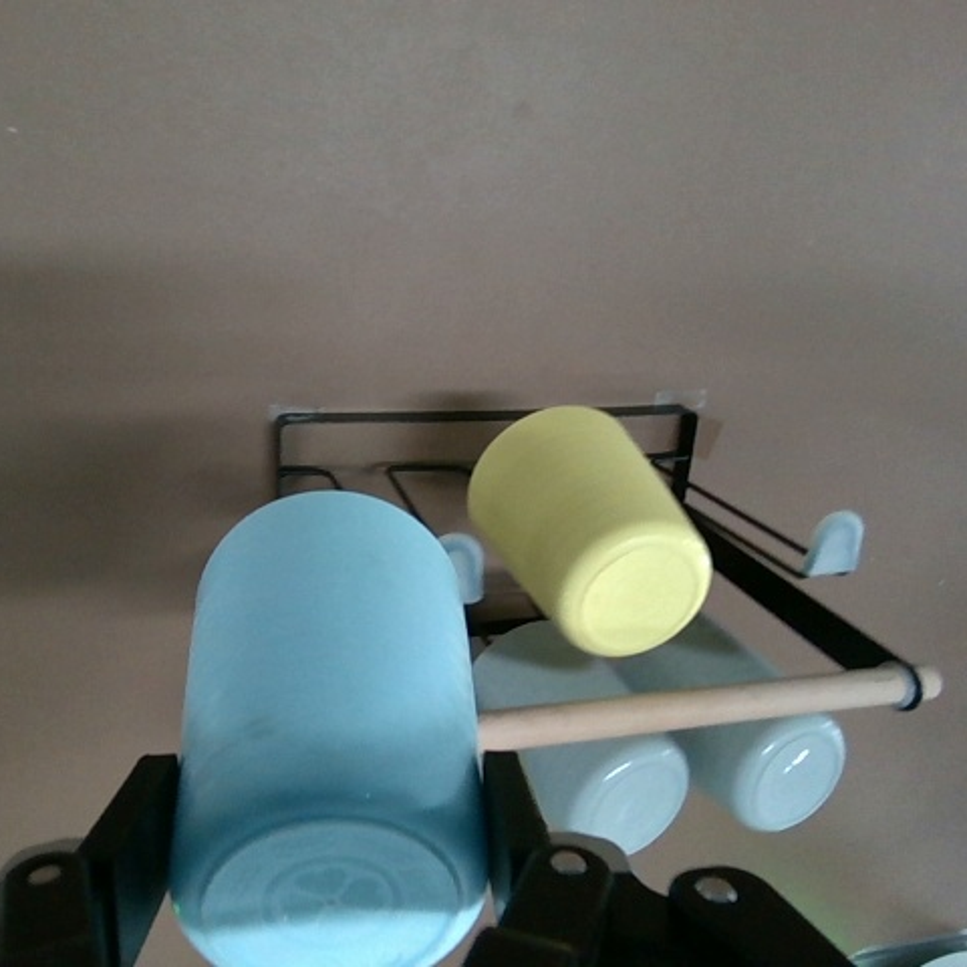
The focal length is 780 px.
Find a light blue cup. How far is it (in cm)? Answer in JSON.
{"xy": [331, 845], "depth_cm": 12.4}
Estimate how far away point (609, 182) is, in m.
0.382
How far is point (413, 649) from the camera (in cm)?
15.3
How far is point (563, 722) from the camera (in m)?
0.268
